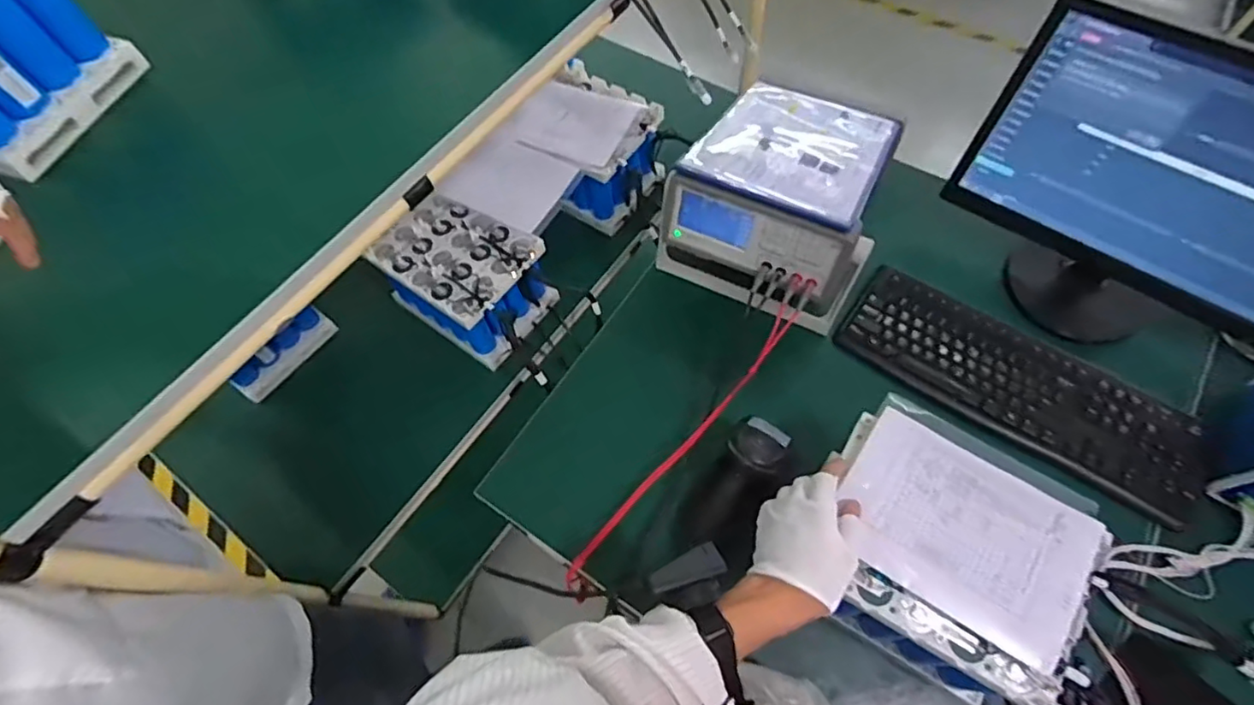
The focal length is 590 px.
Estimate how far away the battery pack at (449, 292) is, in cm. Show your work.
Edges: (402, 216), (542, 320)
Actual size ≈ 28.9 cm
Size in the image = √((542 - 402)² + (320 - 216)²) = 174 px
Distance = focal length · actual size / size in the image = 590 · 28.9 / 174 = 98.0 cm
